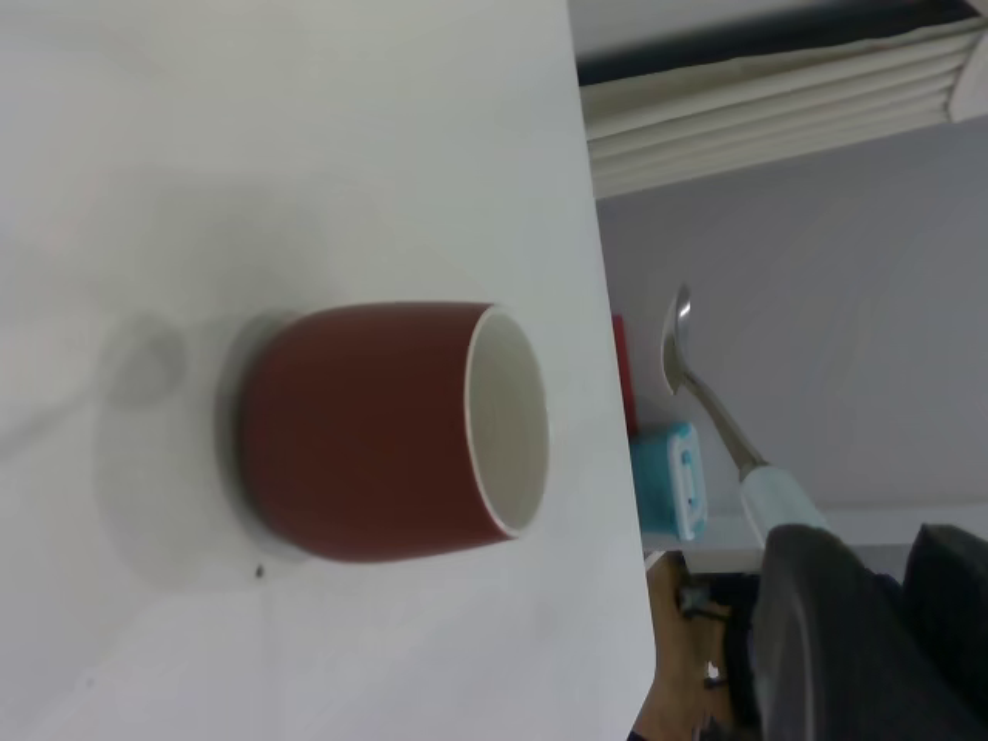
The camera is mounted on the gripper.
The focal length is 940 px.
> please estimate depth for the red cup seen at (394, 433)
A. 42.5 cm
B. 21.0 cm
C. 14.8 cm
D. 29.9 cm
D
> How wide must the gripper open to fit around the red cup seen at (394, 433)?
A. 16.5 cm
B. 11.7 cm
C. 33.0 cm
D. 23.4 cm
B
